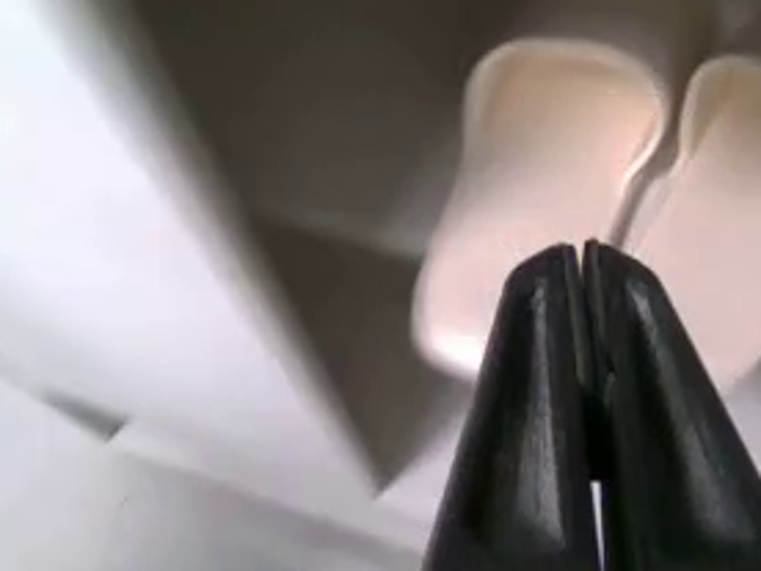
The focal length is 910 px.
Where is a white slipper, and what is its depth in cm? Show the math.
Pixel: (572, 89)
Edge pixels: (464, 121), (629, 203)
Apparent span = sqrt((629 - 464)**2 + (203 - 121)**2) = 184 px
Actual span ~ 8.6 cm
Depth = focal length * actual span / apparent span = 910 * 8.6 / 184 = 42.5 cm
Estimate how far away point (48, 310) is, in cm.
46.5
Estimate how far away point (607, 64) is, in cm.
41.8
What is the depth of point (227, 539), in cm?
78.5
